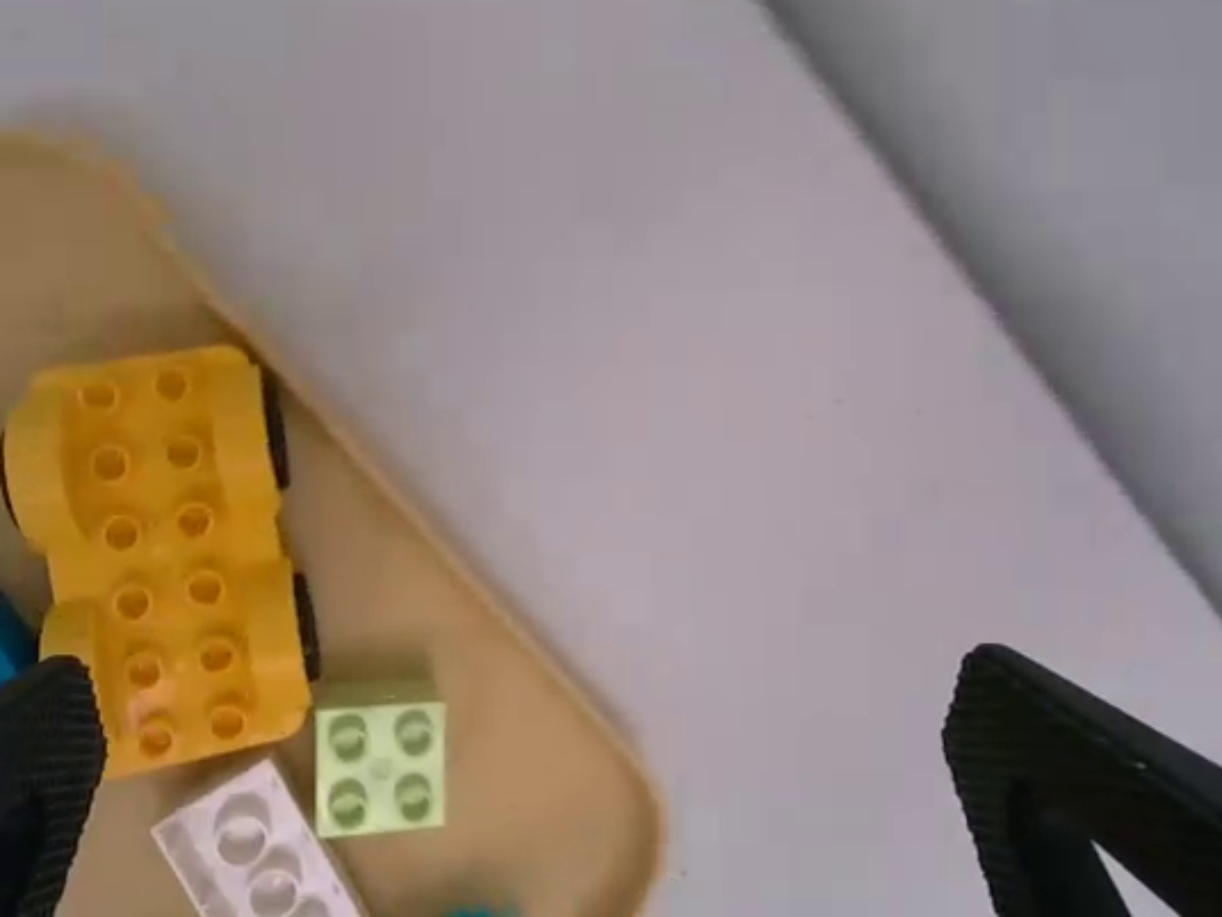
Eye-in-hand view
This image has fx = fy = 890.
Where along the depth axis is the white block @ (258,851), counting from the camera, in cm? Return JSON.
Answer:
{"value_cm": 22.2}
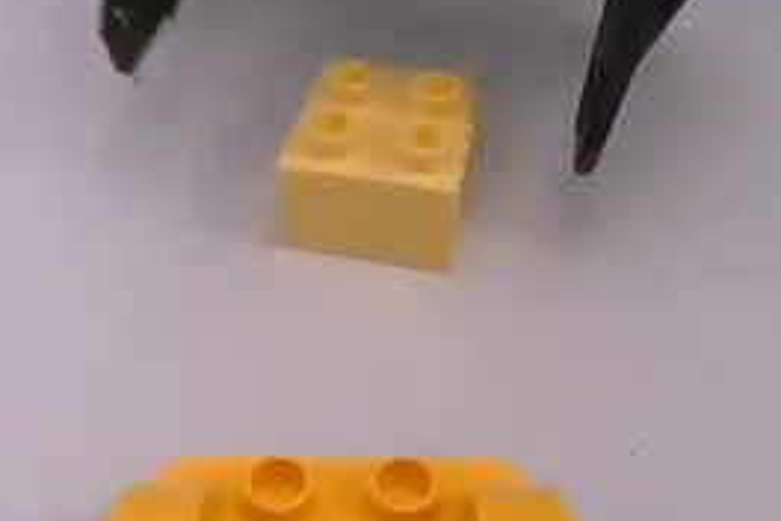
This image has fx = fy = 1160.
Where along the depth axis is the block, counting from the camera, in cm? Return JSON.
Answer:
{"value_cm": 20.2}
